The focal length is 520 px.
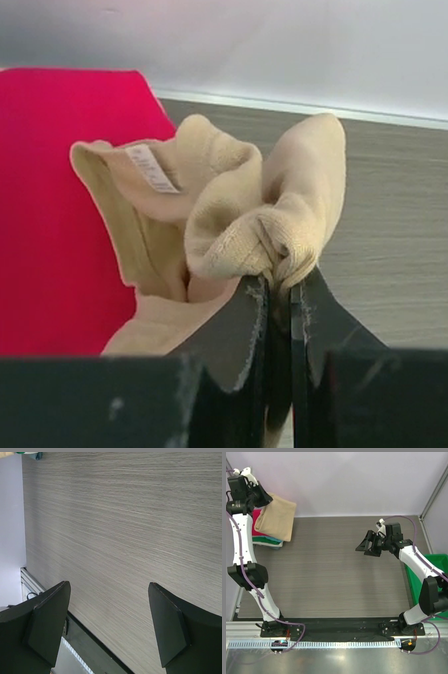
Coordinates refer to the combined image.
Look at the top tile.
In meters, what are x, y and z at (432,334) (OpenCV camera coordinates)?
(0.223, 0.119, 0.541)

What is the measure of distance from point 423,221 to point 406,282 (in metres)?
0.07

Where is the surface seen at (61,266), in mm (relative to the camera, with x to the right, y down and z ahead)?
(-97, 25, 334)

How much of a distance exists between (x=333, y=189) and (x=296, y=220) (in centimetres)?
2.8

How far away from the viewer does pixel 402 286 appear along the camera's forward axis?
1.793 feet

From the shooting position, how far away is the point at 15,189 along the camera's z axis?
346mm

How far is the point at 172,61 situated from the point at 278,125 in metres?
0.13

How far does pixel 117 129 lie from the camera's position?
1.294 feet

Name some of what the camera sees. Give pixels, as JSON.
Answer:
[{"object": "tan t-shirt", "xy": [255, 206]}]

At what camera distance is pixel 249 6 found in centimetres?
41.9

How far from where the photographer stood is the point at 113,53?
1.626 feet

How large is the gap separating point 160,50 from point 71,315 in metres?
0.27

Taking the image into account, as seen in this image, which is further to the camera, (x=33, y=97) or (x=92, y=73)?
(x=92, y=73)

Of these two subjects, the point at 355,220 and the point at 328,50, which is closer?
the point at 328,50

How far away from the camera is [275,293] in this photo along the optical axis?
0.360ft

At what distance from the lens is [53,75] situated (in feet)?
1.29

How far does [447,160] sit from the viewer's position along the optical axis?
59.4 cm

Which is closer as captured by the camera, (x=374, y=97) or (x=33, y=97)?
(x=33, y=97)
